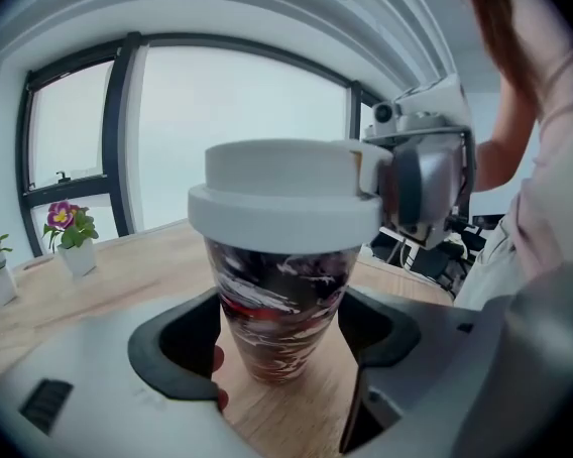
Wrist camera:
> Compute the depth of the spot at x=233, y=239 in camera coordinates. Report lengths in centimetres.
5 cm
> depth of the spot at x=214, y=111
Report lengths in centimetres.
67 cm
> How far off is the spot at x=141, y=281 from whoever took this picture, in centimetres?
20 cm
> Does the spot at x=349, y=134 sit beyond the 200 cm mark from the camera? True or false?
False
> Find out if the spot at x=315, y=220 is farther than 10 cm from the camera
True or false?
False
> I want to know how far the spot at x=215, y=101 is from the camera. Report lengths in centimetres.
65 cm
